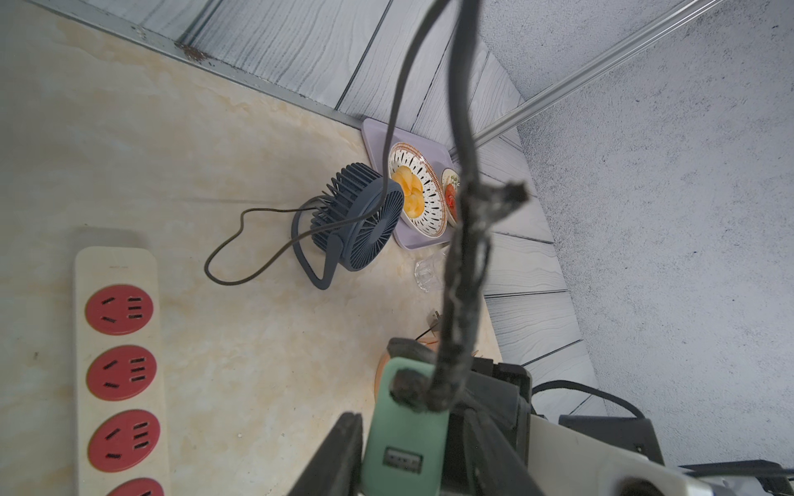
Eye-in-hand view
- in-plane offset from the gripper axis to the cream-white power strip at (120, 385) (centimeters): 21 left and 8 down
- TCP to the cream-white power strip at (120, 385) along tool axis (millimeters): 84
